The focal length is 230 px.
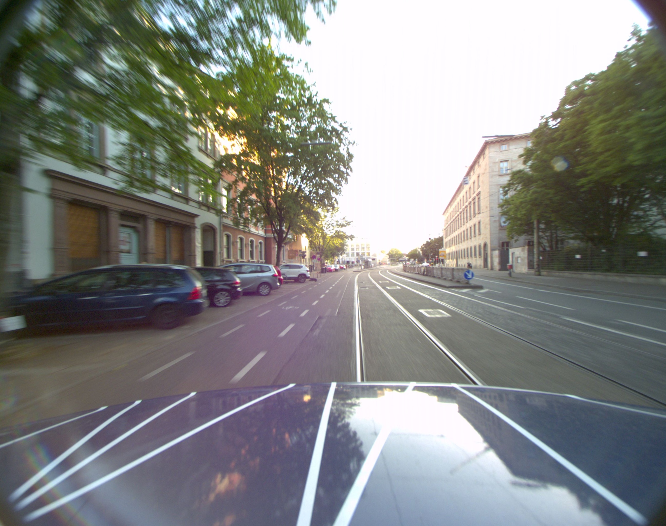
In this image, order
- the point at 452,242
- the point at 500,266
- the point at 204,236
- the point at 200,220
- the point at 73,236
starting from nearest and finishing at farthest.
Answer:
the point at 73,236, the point at 200,220, the point at 204,236, the point at 500,266, the point at 452,242

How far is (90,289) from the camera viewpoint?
16.8 feet

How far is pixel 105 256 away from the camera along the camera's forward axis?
32.7 feet

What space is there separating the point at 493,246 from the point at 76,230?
1740 inches

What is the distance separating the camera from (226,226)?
19.0 metres

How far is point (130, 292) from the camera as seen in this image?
210 inches

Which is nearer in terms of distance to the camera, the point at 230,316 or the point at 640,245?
the point at 230,316

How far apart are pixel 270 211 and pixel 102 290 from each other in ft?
39.4

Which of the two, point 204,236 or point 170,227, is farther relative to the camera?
point 204,236

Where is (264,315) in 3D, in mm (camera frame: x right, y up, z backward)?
(-2414, -1730, -8083)

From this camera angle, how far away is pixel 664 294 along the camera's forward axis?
10762mm

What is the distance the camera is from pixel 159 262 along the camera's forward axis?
512 inches

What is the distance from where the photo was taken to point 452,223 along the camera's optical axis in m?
72.8

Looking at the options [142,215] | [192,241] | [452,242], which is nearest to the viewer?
[142,215]

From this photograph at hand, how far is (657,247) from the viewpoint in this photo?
537 inches

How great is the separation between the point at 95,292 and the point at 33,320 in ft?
3.36

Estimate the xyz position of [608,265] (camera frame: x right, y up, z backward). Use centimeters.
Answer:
(1895, 1, -1619)

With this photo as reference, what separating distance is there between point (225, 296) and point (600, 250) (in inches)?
954

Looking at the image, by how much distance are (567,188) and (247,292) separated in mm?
21517

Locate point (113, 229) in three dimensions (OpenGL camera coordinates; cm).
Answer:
(-957, 155, -1012)

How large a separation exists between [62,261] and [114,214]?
109 inches

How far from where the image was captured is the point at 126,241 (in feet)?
37.1

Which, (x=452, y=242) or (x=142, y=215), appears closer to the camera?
(x=142, y=215)
